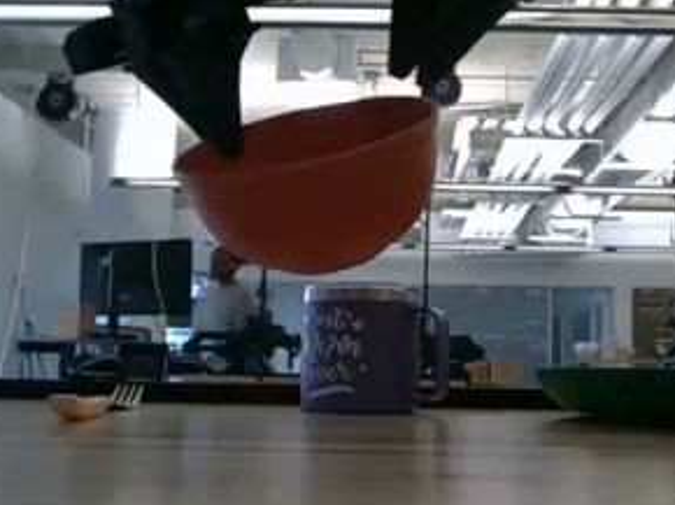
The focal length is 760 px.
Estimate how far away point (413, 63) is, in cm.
43.2
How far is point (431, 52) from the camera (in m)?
0.474
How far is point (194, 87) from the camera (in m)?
0.432
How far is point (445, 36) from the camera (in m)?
0.471
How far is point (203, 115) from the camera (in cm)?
44.7
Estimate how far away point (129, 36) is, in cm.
45.0
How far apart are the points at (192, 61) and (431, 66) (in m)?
0.146
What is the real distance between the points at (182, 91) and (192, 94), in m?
0.007
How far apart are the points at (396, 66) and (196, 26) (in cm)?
11.3
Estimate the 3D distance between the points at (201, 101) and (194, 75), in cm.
1.5
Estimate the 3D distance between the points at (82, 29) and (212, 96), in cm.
10.1
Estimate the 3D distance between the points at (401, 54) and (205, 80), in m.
0.115
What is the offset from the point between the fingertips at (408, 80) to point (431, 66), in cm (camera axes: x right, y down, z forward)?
1.5, -1.3, 1.3
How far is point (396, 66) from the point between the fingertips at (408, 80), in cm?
2.5
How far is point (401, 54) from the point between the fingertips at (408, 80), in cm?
2.9
